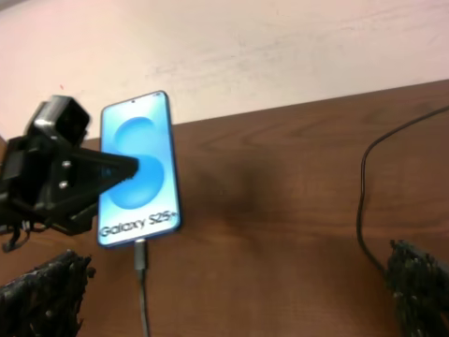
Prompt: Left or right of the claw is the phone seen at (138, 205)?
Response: I'd say left.

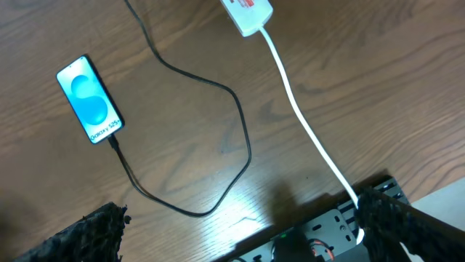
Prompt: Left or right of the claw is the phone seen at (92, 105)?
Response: I'd say left.

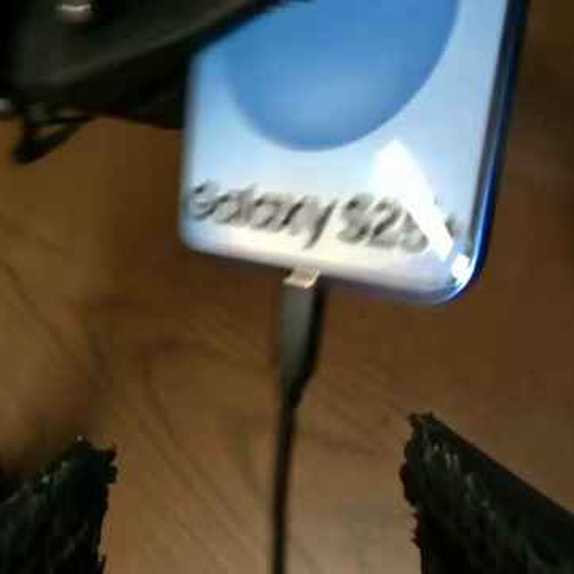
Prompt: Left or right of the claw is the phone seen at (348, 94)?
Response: I'd say right.

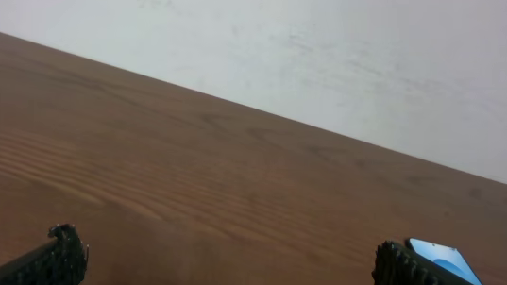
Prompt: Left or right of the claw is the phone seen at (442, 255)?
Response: I'd say right.

